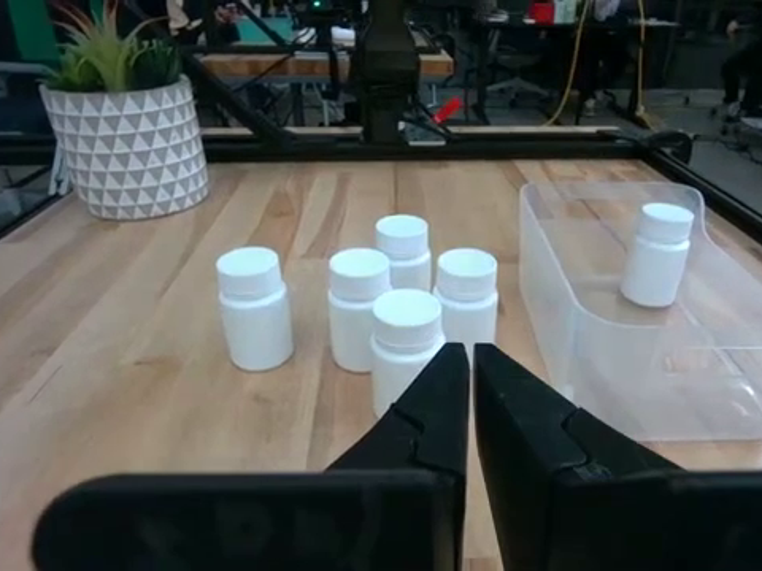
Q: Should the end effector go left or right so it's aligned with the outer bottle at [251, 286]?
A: Left.
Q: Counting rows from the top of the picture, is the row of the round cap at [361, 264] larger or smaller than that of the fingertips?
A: Smaller.
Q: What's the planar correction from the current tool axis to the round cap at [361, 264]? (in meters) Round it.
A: 0.05 meters left, 0.04 meters down.
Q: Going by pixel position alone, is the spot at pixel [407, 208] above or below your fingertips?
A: Above.
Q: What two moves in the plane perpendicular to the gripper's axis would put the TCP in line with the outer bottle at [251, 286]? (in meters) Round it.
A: 0.11 meters left, 0.05 meters down.
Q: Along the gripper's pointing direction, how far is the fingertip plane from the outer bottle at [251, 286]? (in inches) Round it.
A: 7 inches.
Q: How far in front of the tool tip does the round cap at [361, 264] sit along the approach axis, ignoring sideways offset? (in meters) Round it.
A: 0.19 meters.
